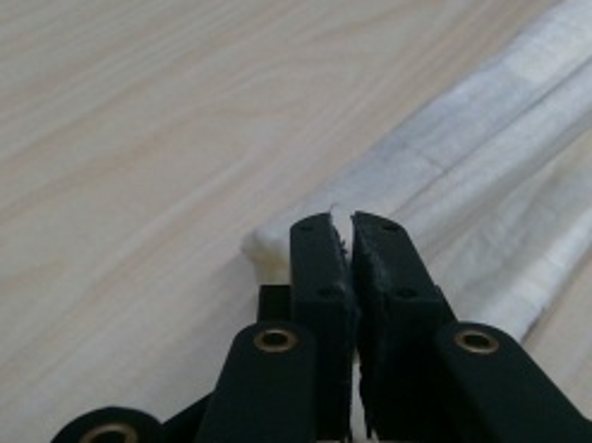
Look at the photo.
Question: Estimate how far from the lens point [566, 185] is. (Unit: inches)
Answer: 6.9 in

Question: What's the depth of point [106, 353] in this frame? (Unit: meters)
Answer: 0.150 m

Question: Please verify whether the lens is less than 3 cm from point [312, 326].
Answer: No

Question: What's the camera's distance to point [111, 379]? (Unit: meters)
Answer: 0.146 m

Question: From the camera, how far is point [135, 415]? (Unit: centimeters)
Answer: 6.2 cm

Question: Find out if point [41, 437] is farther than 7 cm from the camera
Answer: Yes

